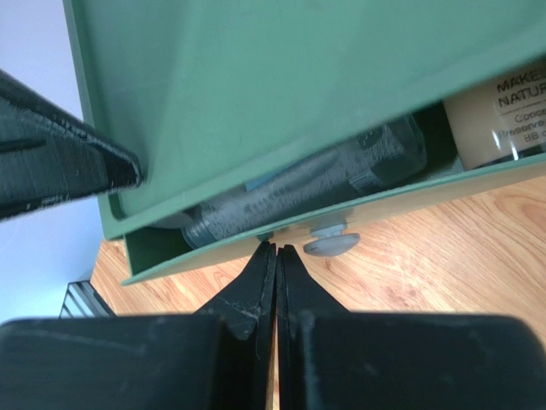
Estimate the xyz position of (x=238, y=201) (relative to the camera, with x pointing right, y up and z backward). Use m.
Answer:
(-0.013, 0.001, -0.153)

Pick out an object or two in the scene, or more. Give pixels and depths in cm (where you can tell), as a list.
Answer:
- dark tube (306, 193): 14.4 cm
- grey knob (331, 244)

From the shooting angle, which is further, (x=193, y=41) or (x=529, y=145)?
(x=193, y=41)

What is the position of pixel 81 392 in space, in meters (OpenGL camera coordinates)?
(-0.015, -0.015, -0.030)

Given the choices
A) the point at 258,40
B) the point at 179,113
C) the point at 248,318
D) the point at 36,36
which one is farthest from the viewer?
the point at 36,36

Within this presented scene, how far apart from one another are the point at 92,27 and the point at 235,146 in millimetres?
107

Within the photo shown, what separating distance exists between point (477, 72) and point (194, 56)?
0.10 m

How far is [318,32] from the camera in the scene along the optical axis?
0.12 m

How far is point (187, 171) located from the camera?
14.7 cm

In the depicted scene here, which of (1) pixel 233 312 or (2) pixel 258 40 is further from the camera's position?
(2) pixel 258 40

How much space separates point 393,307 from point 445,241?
6.9cm

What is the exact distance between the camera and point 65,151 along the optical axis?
14.1 centimetres

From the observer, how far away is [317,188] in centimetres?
14.2

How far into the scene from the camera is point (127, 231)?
0.17m

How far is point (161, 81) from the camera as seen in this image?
156 mm

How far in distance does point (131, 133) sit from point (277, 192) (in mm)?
71

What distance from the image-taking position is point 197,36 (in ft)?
0.47

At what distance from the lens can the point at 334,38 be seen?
0.11m
